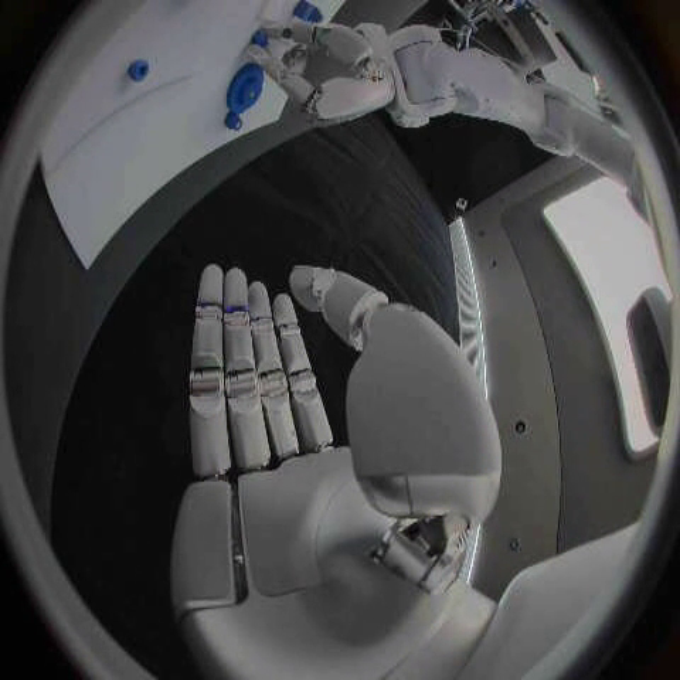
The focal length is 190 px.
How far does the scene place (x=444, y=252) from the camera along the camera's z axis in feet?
6.983

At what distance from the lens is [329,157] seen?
101.8cm

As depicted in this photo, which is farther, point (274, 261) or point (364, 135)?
point (364, 135)

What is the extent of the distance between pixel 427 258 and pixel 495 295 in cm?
87.3

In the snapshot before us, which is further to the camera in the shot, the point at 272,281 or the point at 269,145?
the point at 272,281

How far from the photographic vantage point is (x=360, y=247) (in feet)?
3.349

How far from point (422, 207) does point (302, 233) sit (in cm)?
190.6

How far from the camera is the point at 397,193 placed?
1543 millimetres

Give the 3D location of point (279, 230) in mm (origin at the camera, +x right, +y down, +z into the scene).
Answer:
(-224, -359, 718)

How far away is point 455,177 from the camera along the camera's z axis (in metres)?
2.198

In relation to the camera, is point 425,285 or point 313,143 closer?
point 313,143

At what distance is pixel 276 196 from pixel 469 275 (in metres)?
2.388

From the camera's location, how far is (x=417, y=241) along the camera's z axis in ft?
5.161

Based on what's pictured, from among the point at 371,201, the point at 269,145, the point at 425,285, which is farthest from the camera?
the point at 425,285

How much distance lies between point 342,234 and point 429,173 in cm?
256.5

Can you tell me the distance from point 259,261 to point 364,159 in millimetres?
1300

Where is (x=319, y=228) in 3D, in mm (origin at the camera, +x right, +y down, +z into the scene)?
(-71, -425, 857)

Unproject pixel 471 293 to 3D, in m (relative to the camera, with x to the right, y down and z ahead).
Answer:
(1.636, -0.435, 1.919)

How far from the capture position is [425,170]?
2.293 meters

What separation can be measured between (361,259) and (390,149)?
67.48 inches

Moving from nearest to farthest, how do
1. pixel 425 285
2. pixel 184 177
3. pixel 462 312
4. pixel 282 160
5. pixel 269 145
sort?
pixel 184 177, pixel 269 145, pixel 282 160, pixel 425 285, pixel 462 312

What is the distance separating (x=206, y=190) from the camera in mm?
244

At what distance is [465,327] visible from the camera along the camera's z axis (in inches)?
71.81
